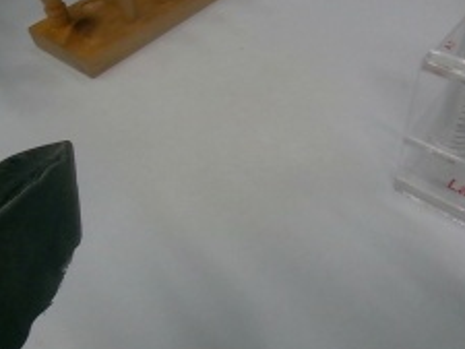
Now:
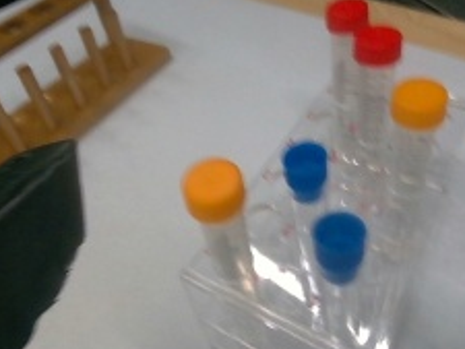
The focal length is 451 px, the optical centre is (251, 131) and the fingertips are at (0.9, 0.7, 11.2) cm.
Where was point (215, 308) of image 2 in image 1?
[437, 109]
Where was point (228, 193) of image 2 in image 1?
out of view
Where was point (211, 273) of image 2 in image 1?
out of view
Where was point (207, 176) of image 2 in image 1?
out of view
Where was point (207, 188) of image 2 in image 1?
out of view
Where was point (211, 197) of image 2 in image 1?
out of view
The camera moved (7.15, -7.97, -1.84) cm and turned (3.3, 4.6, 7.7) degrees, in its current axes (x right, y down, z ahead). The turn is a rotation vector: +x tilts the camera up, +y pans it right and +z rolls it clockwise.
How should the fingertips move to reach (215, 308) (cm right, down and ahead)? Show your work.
In image 1: (437, 109)
Lens distortion: small
Corrected for the turn = (437, 109) rotated by (-3.3, -4.6, -7.7) degrees = (393, 114)
Parallax in y = 114 - 308 = -194 px
Pixels from centre = 114 - 131 = -17 px
Depth = (focal length * move down - pixels from centre * move ahead) / parallax = (451 * (-7.97) - (-17) * (-1.84)) / (-194) = (-3594.47 - 31.28) / (-194) = -3625.75 / (-194) = 18.7 cm
Right of the camera = (x - centre x) * depth / focal length = (215 - 251) * 18.7 / 451 = -1.5 cm
Down from the camera = (y - centre y) * depth / focal length = (308 - 131) * 18.7 / 451 = 7.3 cm
Offset = (right, down, depth) - fingertips = (-1.5, 7.3, 18.7) - (0.9, 0.7, 11.2) = (-2.4, 6.6, 7.5) cm
Between the fingers? no
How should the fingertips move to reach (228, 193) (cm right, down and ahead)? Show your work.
In image 1: out of view, so can't triangulate
Estimated depth ~ 14.6 cm
Right of the camera = (x - centre x) * depth / focal length = (228 - 251) * 14.6 / 451 = -0.7 cm
Down from the camera = (y - centre y) * depth / focal length = (193 - 131) * 14.6 / 451 = 2.0 cm
Offset = (right, down, depth) - fingertips = (-0.7, 2.0, 14.6) - (0.9, 0.7, 11.2) = (-1.6, 1.3, 3.4) cm
Between the fingers? no
